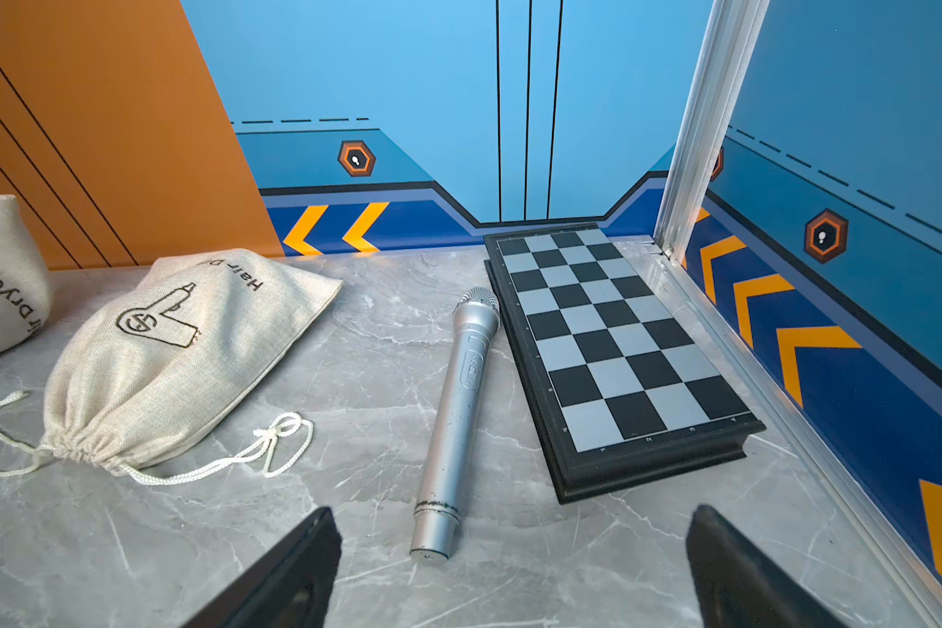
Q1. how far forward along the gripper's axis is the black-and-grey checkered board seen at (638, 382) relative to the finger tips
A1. Approximately 18.5 cm

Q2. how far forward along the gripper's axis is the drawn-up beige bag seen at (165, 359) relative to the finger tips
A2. Approximately 18.0 cm

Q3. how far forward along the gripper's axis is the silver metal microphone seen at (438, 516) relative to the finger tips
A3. Approximately 9.4 cm

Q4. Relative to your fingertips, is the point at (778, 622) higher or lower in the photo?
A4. Lower

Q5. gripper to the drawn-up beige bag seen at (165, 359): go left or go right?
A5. Left

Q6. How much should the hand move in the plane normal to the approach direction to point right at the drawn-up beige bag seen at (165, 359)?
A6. Left: 27.6 cm / down: 7.0 cm

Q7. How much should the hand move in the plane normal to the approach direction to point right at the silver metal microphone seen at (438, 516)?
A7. Left: 4.9 cm / down: 12.5 cm

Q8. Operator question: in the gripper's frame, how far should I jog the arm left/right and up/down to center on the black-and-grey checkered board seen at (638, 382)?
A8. Right: 10.2 cm / down: 9.2 cm

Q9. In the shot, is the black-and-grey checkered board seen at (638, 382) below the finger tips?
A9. No

